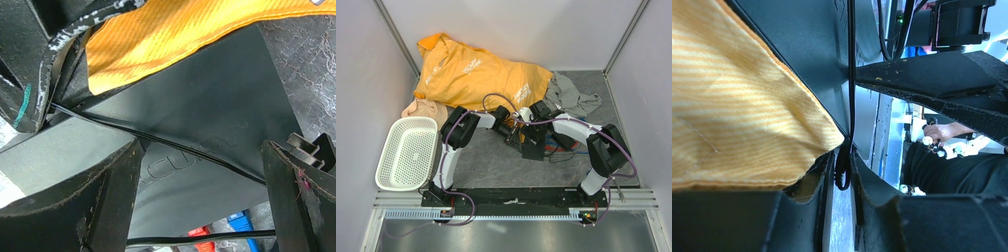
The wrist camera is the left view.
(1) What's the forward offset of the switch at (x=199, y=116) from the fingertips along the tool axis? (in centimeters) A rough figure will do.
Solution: 1 cm forward.
